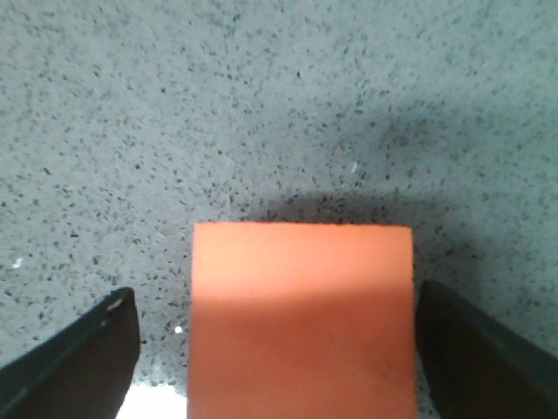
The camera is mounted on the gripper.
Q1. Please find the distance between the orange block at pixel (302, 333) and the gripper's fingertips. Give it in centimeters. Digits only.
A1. 0.7

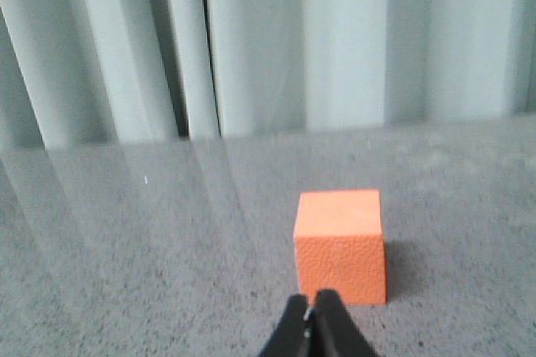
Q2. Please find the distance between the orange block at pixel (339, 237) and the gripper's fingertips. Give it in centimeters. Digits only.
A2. 19.2

